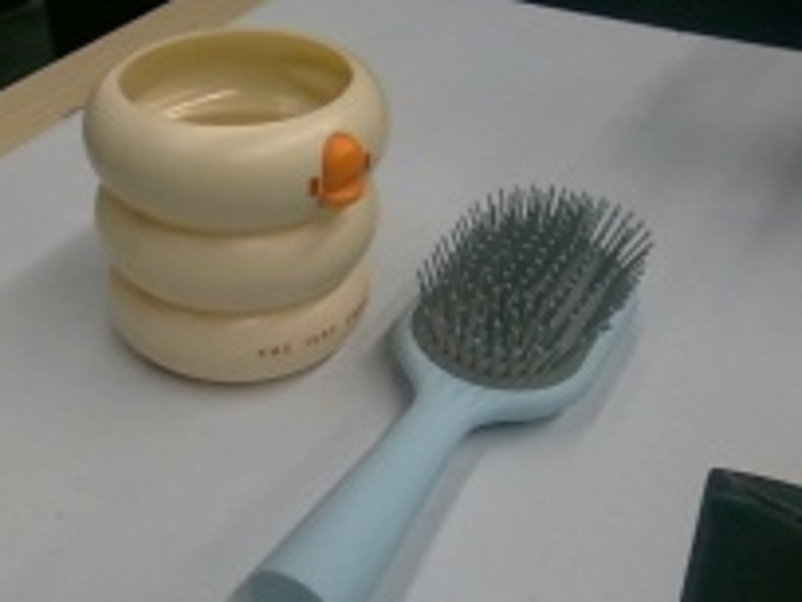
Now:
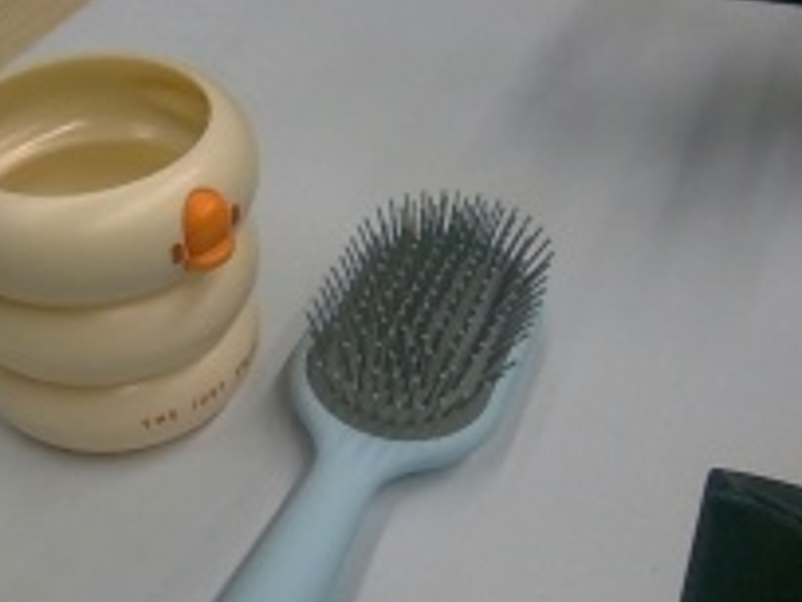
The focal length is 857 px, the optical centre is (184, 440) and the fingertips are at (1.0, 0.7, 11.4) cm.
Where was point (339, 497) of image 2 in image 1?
[433, 432]
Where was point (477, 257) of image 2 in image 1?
[581, 238]
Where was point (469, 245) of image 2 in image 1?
[574, 228]
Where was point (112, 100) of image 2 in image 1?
[261, 74]
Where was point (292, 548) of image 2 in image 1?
[390, 462]
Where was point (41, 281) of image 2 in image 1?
[188, 203]
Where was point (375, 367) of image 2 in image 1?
[477, 319]
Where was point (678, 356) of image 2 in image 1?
[767, 351]
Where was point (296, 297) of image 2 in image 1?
[409, 264]
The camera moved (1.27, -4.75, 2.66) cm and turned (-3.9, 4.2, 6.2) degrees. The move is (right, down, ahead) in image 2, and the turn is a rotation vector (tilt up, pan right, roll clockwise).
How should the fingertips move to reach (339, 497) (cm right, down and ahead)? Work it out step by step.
In image 1: (433, 432)
Lens distortion: small
Corrected for the turn = (433, 432) rotated by (3.9, -4.2, -6.2) degrees = (362, 351)
Parallax in y = 351 - 497 = -146 px
Pixels from centre = 351 - 440 = -89 px
Depth = (focal length · move down - pixels from centre · move ahead) / parallax = (857 · (-4.75) - (-89) · 2.66) / (-146) = (-4070.75 - (-236.74)) / (-146) = -3834.01 / (-146) = 26.3 cm
Right of the camera = (x - centre x) · depth / focal length = (339 - 184) · 26.3 / 857 = 4.8 cm
Down from the camera = (y - centre y) · depth / focal length = (497 - 440) · 26.3 / 857 = 1.7 cm
From the fingertips = (right, down, depth) - fingertips = (4.8, 1.7, 26.3) - (1.0, 0.7, 11.4) = (3.8, 1.0, 14.9) cm
Would closing now pinch that exact spot? no
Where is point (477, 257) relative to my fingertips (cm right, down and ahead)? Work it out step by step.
In image 1: (581, 238)
Lens distortion: small
Corrected for the turn = (581, 238) rotated by (3.9, -4.2, -6.2) degrees = (487, 144)
Parallax in y = 144 - 257 = -113 px
Pixels from centre = 144 - 440 = -296 px
Depth = (focal length · move down - pixels from centre · move ahead) / parallax = (857 · (-4.75) - (-296) · 2.66) / (-113) = (-4070.75 - (-787.36)) / (-113) = -3283.39 / (-113) = 29.1 cm
Right of the camera = (x - centre x) · depth / focal length = (477 - 184) · 29.1 / 857 = 9.9 cm
Down from the camera = (y - centre y) · depth / focal length = (257 - 440) · 29.1 / 857 = -6.2 cm
From the fingertips = (right, down, depth) - fingertips = (9.9, -6.2, 29.1) - (1.0, 0.7, 11.4) = (8.9, -6.9, 17.7) cm
Would closing now pinch that exact spot? no
